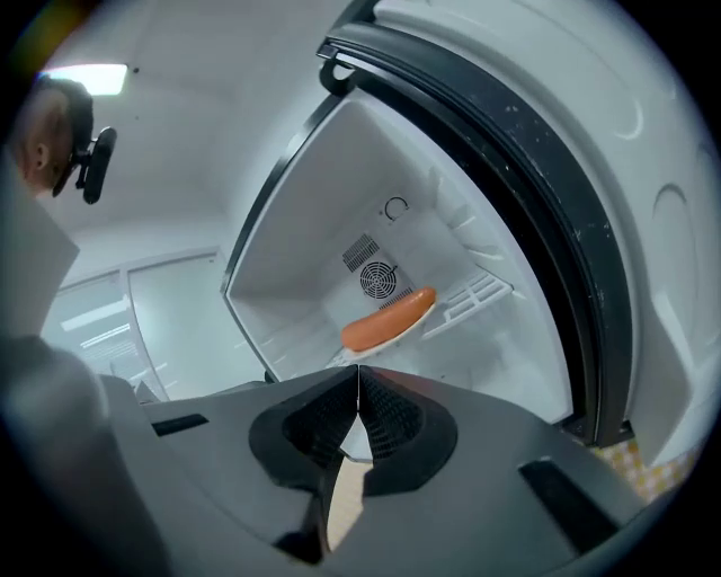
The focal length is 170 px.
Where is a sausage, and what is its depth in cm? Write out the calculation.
Pixel: (388, 318)
Endpoints: (383, 307), (397, 334)
Size in the image = sqrt((397 - 383)^2 + (334 - 307)^2) = 30 px
Actual size: about 4.0 cm
Depth = focal length * actual size / size in the image = 170 * 4.0 / 30 = 22.7 cm
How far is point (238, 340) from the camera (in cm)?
119.8
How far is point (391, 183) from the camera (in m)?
0.294
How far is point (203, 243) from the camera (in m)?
1.335
